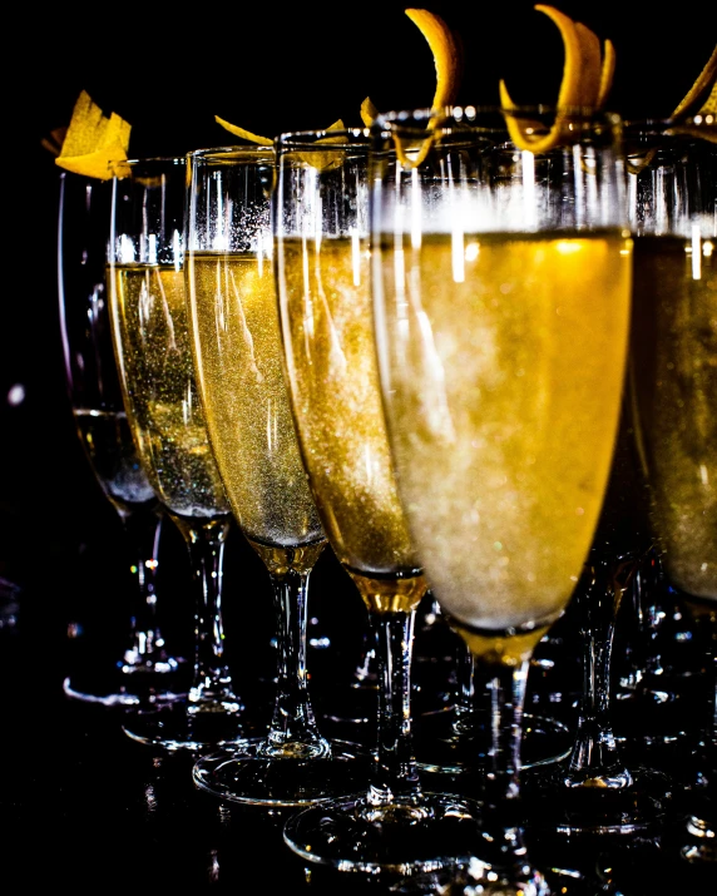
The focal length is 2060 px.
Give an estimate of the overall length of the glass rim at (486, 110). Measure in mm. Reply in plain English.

A ruler laid along the glass rim at (486, 110) would read about 52 millimeters.

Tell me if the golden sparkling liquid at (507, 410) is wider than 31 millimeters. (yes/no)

Yes.

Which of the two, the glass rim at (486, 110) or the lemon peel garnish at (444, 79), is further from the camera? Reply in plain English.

In this photo, of the glass rim at (486, 110) and the lemon peel garnish at (444, 79), the more distant one is the lemon peel garnish.

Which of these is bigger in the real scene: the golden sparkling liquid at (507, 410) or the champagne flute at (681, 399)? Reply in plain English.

Regardless of how they appear in the image, the bigger of the golden sparkling liquid at (507, 410) and the champagne flute at (681, 399) is the champagne flute.

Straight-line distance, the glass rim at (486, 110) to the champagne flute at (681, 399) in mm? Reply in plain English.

The real-world distance between the glass rim at (486, 110) and the champagne flute at (681, 399) is approximately 78 millimeters.

